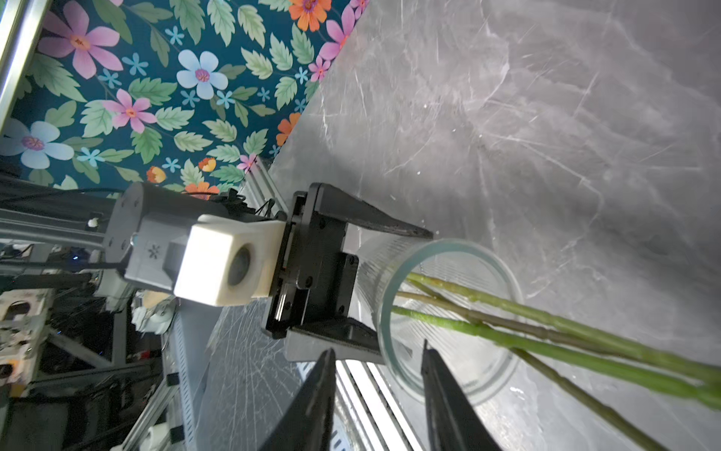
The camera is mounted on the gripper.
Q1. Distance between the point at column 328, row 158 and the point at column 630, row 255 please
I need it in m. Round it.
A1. Measured in 3D, the distance from the point at column 328, row 158 to the point at column 630, row 255 is 0.45 m.

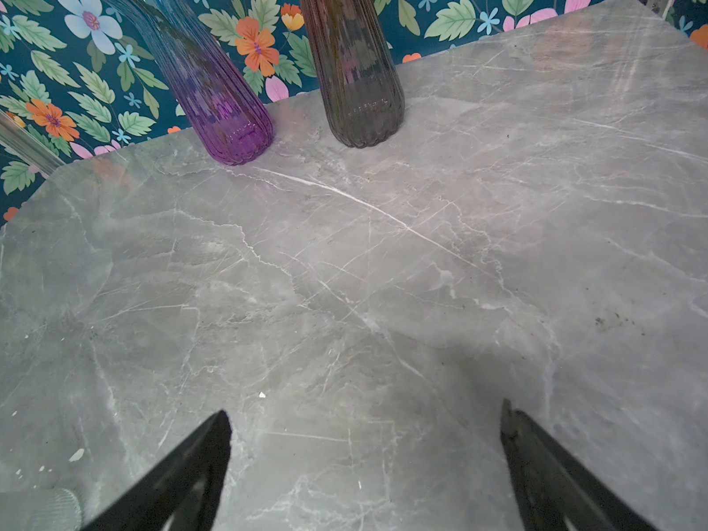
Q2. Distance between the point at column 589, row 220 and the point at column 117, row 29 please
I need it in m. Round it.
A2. Measured in 3D, the distance from the point at column 589, row 220 to the point at column 117, row 29 is 0.74 m.

